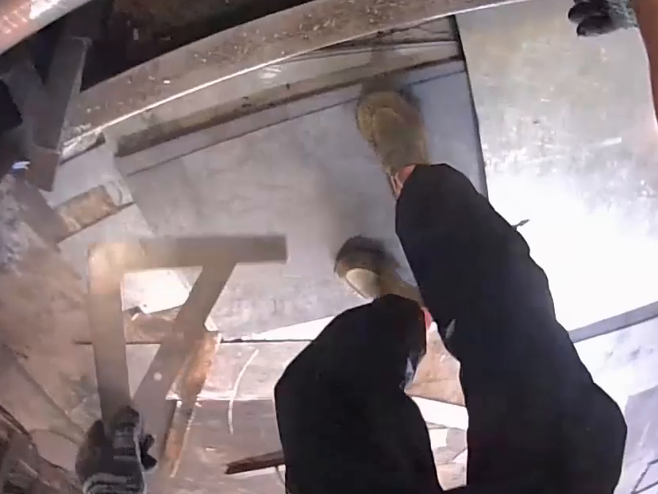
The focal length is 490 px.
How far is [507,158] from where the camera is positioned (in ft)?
2.93

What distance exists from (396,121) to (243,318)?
24.14 inches

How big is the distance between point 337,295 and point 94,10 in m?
0.78

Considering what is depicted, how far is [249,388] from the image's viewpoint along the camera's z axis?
136.1 centimetres

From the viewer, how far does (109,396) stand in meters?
0.53

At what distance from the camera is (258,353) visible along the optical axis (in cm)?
130.1

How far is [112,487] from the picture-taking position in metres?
0.45

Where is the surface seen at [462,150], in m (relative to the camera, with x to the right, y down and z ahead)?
(0.251, -0.180, 0.876)

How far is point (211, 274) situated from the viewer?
0.61m

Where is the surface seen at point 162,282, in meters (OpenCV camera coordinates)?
(-0.425, 0.091, 1.192)

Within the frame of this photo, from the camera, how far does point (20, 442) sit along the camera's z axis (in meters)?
1.56

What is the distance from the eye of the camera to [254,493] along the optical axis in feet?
5.82

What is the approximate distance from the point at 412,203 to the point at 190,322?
0.36 metres

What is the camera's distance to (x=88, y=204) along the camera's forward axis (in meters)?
1.02

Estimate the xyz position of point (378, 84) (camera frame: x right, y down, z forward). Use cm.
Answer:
(8.9, -28.8, 82.9)
